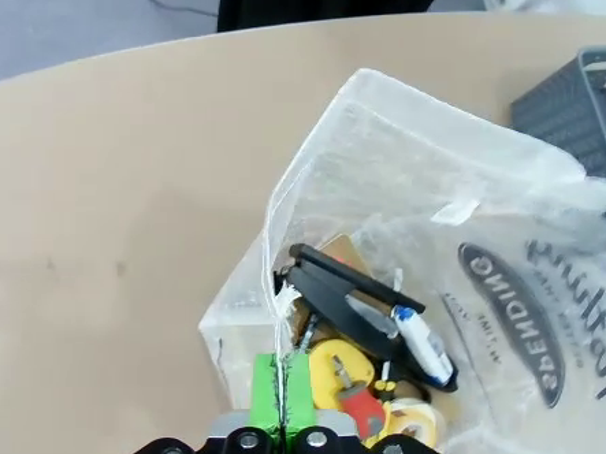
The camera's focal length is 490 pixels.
Operator: Depth-wise, which is further back, point (363, 59) or point (103, 170)?
Robot: point (363, 59)
Operator: Say whether point (81, 305) sits closer to the lens than point (111, 17) does. Reply YES or NO.
Robot: YES
Operator: Distance from camera to point (63, 261): does it exceed 0.17m? Reply YES or NO.
Robot: YES
Operator: Could you work out the distance between point (63, 261) and point (174, 424) (metres)? Roughly is fine.
Robot: 0.16m
Operator: How far from point (363, 59) is point (17, 291) (metres)? Roughly is fine.
Robot: 0.40m
Operator: Give the 3D distance separating point (111, 17) and point (81, 305). (Unit: metres) Roughly is fine.
Robot: 1.33m
